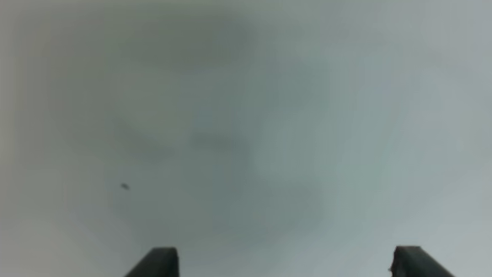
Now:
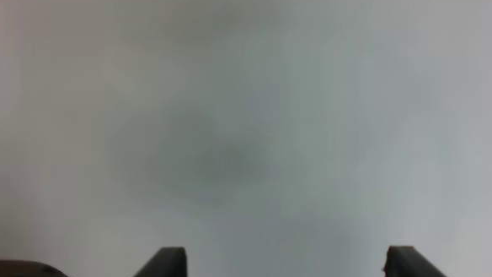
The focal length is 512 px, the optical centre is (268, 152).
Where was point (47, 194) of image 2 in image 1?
out of view
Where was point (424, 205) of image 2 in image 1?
out of view
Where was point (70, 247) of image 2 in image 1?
out of view
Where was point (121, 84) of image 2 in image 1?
out of view
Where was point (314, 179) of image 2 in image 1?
out of view
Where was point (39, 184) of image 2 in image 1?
out of view
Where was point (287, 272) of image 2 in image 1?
out of view
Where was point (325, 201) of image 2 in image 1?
out of view
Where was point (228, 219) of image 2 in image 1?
out of view
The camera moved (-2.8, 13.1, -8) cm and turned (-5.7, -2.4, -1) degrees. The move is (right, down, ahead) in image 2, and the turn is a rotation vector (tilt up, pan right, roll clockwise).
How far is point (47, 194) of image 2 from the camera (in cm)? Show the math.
Match in image 1: out of view, so can't triangulate
Estimated depth ≈ 35.2 cm
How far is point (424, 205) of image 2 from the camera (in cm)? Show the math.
Match in image 1: out of view, so can't triangulate
Estimated depth ≈ 33.5 cm
